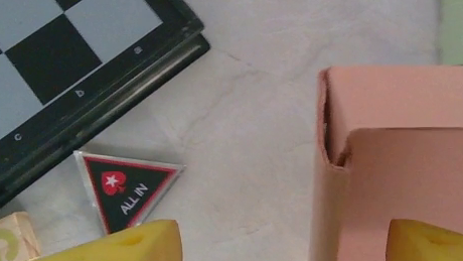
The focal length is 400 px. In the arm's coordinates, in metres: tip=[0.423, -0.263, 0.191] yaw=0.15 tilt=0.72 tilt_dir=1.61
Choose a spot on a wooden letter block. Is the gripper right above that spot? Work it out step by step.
Wooden letter block: at (0, 243)
Spot straight below the gripper: (256, 215)
Error right in the image ≈ -0.147 m
Error up in the image ≈ -0.014 m
Image right, in the arm's axes = (cos(yaw), sin(yaw)) = (cos(0.15), sin(0.15)) = (0.989, 0.149)
Image up, in the arm's axes = (-sin(yaw), cos(yaw)) = (-0.149, 0.989)
Move = error right × image right + error up × image up = -0.147 × (0.989, 0.149) + (-0.014) × (-0.149, 0.989) = (-0.143, -0.036) m
Goal = tip + move = (0.423, -0.263) + (-0.143, -0.036) = (0.280, -0.299) m
Distance to move = √((-0.143)² + (-0.036)²) = 0.147 m
Lined up (within 0.02 m)? 0.147 ≥ 0.02, so no
